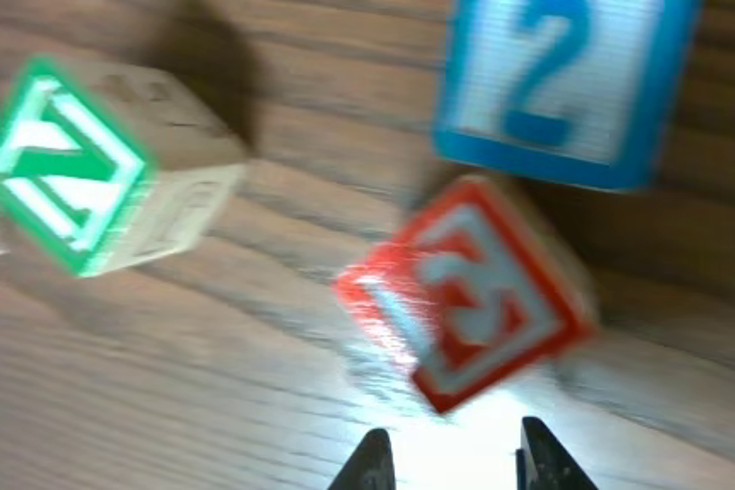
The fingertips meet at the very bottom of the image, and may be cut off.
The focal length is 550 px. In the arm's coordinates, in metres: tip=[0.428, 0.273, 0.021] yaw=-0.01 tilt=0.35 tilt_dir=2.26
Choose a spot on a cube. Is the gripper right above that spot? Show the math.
Cube: pixel (111, 162)
Going straight down, the gripper lands at: (469, 407)
Gap right in the picture ≈ -0.057 m
Gap up in the picture ≈ 0.052 m
Picture right, in the arm's axes = (cos(yaw), sin(yaw)) = (cos(-0.01), sin(-0.01)) = (1.000, -0.010)
Picture up, in the arm's axes = (-sin(yaw), cos(yaw)) = (0.010, 1.000)
Move = gap right × picture right + gap up × picture up = -0.057 × (1.000, -0.010) + 0.052 × (0.010, 1.000) = (-0.056, 0.053) m
Goal = tip + move = (0.428, 0.273) + (-0.056, 0.053) = (0.372, 0.326) m
Length of the move = √((-0.056)² + 0.053²) = 0.077 m
Lined up (within 0.02 m)? 0.077 ≥ 0.02, so no
